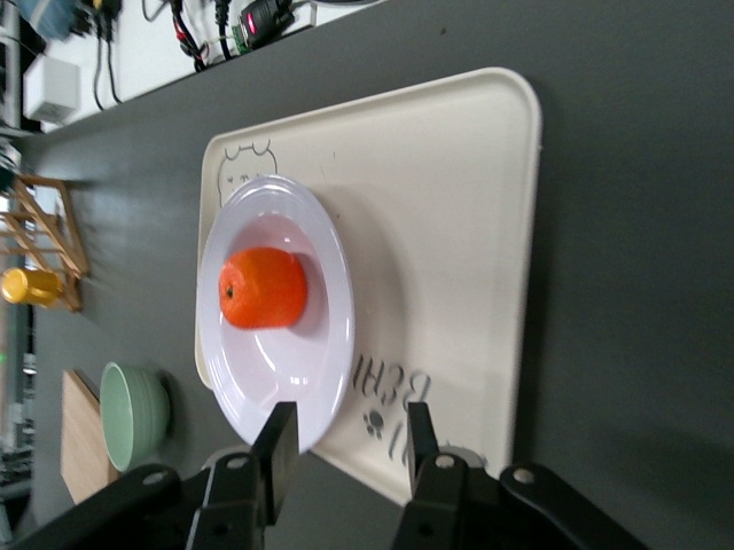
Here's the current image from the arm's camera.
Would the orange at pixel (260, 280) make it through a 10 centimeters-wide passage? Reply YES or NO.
YES
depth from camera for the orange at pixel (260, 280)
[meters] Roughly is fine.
Looks like 0.33 meters.
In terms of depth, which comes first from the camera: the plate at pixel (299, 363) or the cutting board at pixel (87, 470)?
The nearer one is the plate.
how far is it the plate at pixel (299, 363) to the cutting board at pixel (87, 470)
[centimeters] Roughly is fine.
My estimate is 71 centimeters.
